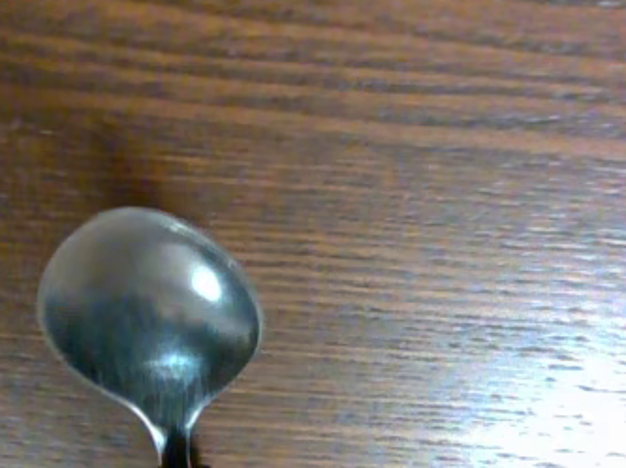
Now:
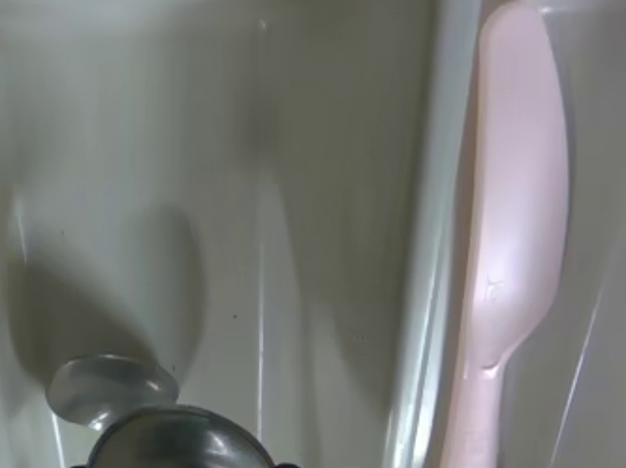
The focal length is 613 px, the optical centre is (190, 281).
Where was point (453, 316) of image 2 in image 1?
out of view
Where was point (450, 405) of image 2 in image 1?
out of view
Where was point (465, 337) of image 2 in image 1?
out of view
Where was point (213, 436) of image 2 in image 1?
moved
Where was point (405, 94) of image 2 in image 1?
out of view
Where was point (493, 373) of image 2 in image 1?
out of view
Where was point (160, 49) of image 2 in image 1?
out of view
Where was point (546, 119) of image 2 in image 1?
out of view
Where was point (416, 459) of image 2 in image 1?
out of view
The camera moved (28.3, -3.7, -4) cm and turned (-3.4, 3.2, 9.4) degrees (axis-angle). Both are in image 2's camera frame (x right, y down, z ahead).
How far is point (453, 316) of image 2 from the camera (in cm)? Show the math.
Match in image 1: out of view, so can't triangulate
Depth: about 14.4 cm
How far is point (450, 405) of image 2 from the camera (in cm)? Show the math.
Match in image 1: out of view, so can't triangulate
Depth: about 15.5 cm
